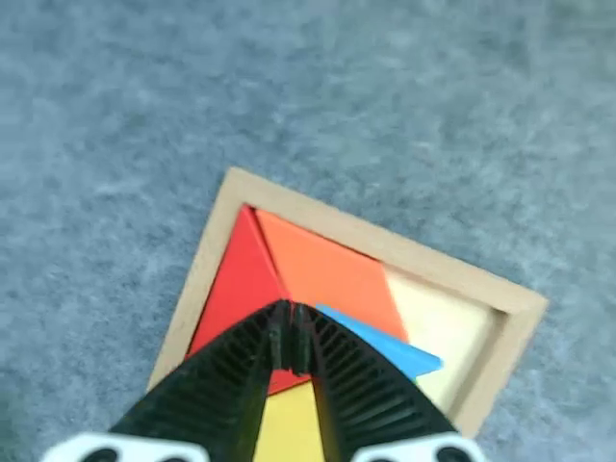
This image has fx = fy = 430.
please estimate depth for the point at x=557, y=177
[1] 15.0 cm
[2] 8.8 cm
1
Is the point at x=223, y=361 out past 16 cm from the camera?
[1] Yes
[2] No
2
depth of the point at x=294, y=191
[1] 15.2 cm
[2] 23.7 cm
1
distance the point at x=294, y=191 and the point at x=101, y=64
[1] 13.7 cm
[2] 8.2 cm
2
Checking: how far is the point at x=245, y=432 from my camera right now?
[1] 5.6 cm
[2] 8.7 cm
2
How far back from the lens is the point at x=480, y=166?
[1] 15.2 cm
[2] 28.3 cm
1
